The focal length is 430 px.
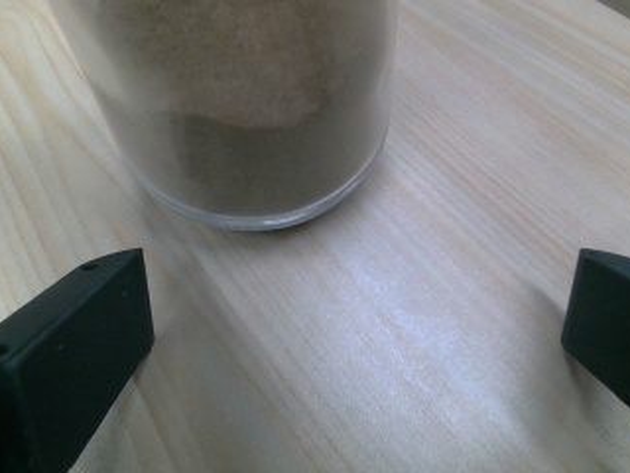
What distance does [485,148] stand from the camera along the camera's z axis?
14.7cm

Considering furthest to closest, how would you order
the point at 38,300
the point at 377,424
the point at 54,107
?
the point at 54,107
the point at 377,424
the point at 38,300

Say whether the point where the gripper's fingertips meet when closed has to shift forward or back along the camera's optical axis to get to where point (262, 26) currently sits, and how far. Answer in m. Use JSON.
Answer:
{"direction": "back", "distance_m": 0.037}

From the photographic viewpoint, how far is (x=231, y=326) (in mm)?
115

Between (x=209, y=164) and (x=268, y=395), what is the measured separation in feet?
0.192

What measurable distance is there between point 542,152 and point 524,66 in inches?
1.74

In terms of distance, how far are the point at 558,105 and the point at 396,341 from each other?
0.366 ft

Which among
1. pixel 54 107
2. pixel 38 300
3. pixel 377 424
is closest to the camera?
pixel 38 300

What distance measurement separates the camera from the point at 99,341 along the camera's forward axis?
71mm

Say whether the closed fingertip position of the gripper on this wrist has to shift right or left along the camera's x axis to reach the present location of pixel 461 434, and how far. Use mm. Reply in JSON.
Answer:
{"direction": "right", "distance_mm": 26}

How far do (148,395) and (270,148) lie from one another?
0.068 metres

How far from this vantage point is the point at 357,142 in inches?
4.57

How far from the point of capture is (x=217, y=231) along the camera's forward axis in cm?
12.9

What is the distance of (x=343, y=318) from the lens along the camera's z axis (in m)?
0.117

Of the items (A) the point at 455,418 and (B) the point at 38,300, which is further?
(A) the point at 455,418

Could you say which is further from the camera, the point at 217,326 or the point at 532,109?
the point at 532,109

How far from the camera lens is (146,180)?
0.121m

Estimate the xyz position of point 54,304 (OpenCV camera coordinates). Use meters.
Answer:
(-0.040, 0.011, 0.066)

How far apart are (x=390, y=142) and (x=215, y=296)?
0.256 feet

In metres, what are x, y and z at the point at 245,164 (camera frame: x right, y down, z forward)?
(-0.017, -0.017, 0.104)

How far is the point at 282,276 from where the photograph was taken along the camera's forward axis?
0.401 ft

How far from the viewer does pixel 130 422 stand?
103 millimetres

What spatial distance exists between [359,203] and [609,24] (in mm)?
145

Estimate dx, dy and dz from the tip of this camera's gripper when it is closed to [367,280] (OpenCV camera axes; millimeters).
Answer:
(5, 6, 10)

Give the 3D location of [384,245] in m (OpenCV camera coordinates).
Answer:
(0.021, 0.003, 0.128)

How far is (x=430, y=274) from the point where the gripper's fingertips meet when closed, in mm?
27

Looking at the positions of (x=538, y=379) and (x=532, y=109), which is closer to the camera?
(x=538, y=379)
